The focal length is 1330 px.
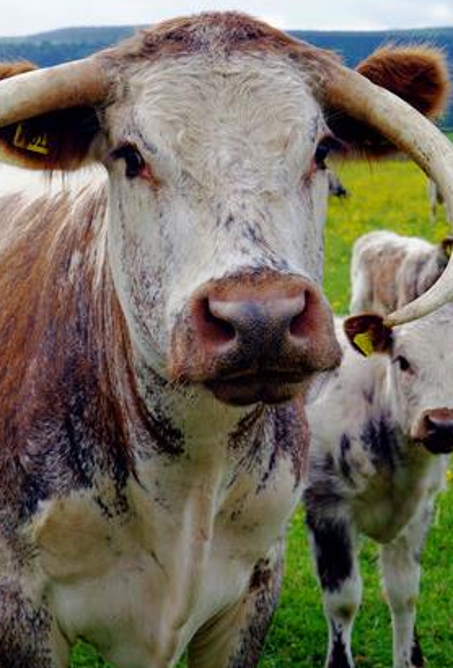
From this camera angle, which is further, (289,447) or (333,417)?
(333,417)

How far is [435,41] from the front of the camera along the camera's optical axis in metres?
4.31

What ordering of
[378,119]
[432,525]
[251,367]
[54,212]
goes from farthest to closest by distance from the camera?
[432,525], [54,212], [378,119], [251,367]

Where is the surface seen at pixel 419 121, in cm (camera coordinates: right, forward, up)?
(46, 317, 51)

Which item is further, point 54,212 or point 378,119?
point 54,212

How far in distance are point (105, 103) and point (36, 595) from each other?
52.9 inches

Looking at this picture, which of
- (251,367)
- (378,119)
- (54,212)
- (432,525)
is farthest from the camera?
(432,525)

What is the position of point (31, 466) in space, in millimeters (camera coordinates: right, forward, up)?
(-515, 3525, -351)

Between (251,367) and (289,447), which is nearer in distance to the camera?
(251,367)

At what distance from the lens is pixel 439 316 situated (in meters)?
4.94

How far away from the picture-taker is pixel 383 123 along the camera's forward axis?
3.20m

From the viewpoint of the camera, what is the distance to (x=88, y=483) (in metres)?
3.49

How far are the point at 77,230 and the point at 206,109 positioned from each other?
0.95 meters

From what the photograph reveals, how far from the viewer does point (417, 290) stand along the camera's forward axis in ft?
16.0

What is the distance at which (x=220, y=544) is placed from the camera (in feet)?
12.0

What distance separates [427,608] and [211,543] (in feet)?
4.35

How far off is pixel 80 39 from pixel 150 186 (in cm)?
144

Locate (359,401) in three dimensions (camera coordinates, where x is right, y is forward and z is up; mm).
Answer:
(526, 5283, -268)

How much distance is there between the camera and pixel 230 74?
2961 millimetres

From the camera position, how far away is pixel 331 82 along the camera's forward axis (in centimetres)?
316

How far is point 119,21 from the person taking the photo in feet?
14.2

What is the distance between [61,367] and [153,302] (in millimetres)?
638

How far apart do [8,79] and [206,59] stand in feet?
1.64
